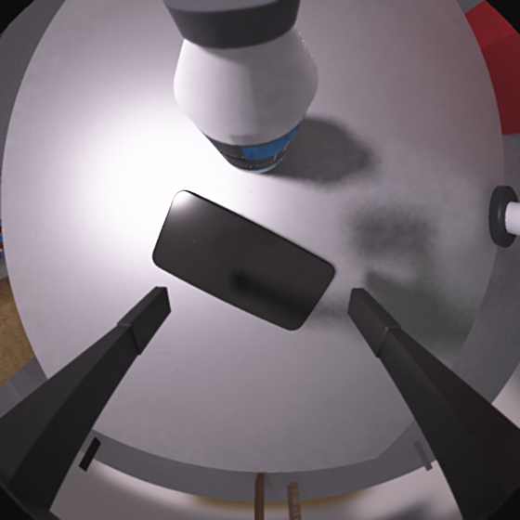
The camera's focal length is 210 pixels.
Which way should the end effector shift to line up with the phone at 240,261, left or right? left
For alignment with the bottle at 243,78, what lateral step should the arm take in centimetres? left 0.3 cm
How far in front of the end effector tip, along its axis, is the phone at 240,261 in centimetres? 6.8 cm
